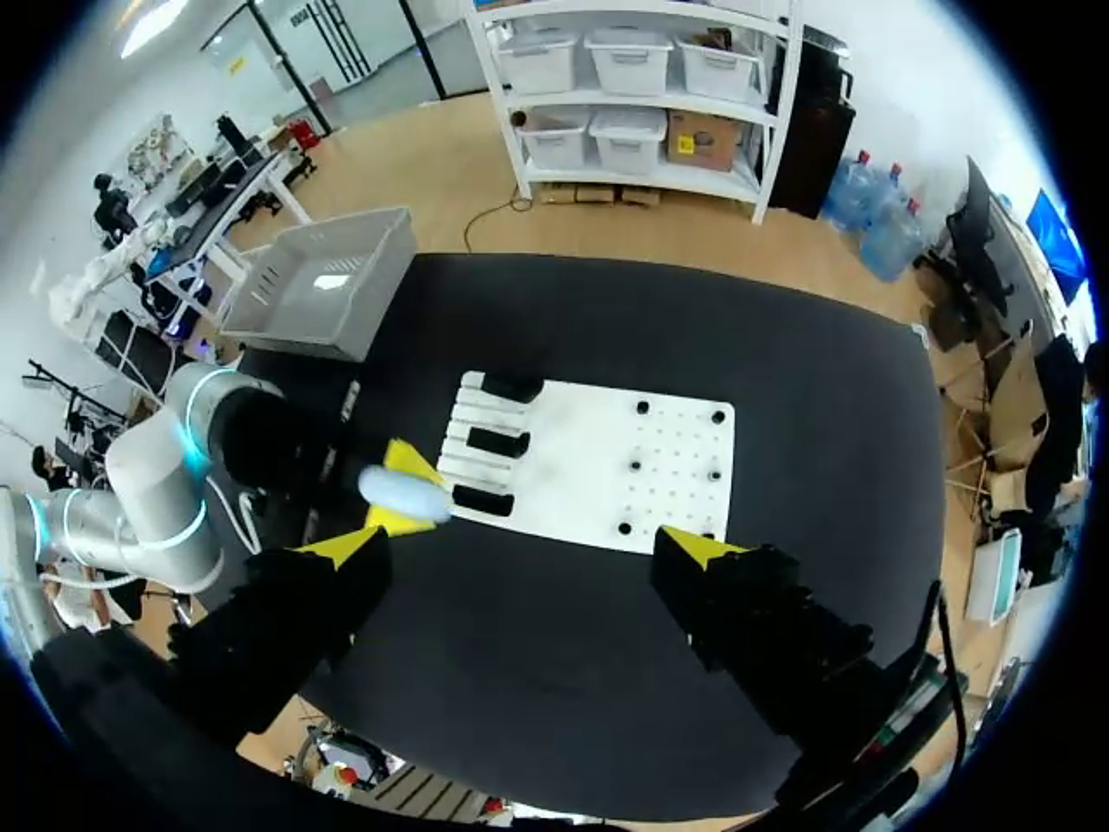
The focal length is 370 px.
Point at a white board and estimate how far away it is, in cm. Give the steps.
Position in the image: (579, 489)
Endpoints: (575, 542), (596, 388)
Size in the image = sqrt((596 - 575)**2 + (542 - 388)**2) = 155 px
Real size ~ 15.5 cm
Depth = focal length * real size / size in the image = 370 * 15.5 / 155 = 37.0 cm
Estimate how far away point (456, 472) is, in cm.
36.8
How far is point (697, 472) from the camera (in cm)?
32.3
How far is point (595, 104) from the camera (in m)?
1.263
